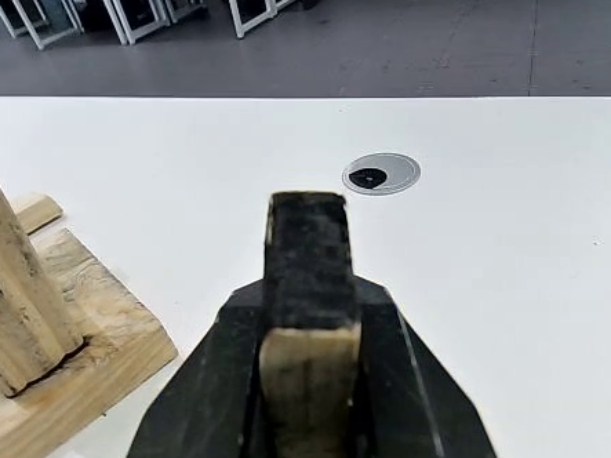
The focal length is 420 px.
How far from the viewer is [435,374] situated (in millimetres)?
63

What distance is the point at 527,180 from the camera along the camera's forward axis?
284mm

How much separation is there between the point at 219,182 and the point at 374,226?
151 mm

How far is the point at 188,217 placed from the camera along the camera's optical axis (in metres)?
0.33

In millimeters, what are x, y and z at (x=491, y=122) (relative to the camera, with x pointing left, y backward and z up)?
(-151, -347, 86)

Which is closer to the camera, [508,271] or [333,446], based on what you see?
[333,446]

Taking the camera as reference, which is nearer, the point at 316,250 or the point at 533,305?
the point at 316,250

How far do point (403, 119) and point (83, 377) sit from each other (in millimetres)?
315

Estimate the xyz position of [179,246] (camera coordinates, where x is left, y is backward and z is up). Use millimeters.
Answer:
(92, -307, -13)

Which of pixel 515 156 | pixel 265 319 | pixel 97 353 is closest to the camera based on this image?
pixel 265 319

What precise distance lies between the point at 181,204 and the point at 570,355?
0.29 m

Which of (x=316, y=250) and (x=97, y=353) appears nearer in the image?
(x=316, y=250)

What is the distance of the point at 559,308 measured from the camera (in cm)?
20.4

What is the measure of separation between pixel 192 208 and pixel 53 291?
0.17 meters

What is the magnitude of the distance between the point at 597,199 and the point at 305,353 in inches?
10.50

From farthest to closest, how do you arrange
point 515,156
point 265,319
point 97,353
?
1. point 515,156
2. point 97,353
3. point 265,319

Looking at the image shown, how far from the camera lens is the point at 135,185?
1.264 ft

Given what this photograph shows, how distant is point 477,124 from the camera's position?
0.35 metres

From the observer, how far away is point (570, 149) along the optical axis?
0.984 feet

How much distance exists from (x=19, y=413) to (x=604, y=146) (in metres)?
0.38

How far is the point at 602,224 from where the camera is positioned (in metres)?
0.24

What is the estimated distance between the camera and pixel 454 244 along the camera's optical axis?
0.828ft

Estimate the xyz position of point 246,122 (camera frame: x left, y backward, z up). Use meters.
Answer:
(0.061, -0.439, 0.108)
